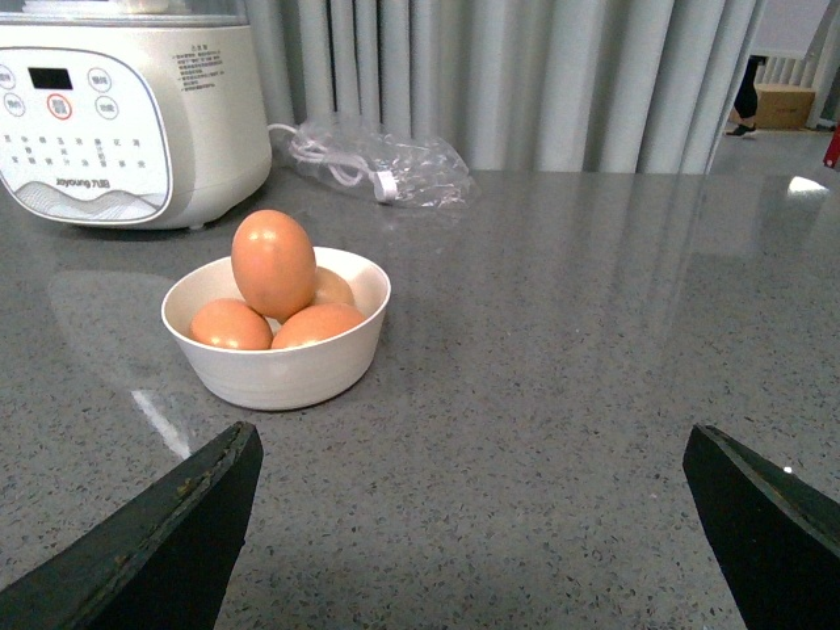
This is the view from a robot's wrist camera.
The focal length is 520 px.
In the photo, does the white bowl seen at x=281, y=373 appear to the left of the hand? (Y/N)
Y.
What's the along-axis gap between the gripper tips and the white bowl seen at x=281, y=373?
0.120 m more.
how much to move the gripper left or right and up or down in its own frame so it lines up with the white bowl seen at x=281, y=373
It's 0.072 m left and 0.071 m down in the gripper's frame.
